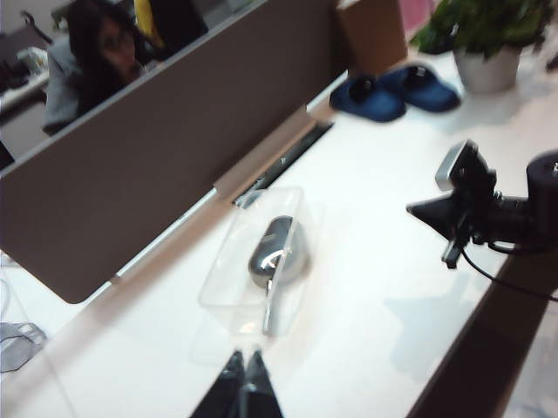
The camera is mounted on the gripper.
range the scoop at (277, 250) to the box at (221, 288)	143 mm.
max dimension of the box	330 mm.
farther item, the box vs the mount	The box.
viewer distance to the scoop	755 mm.
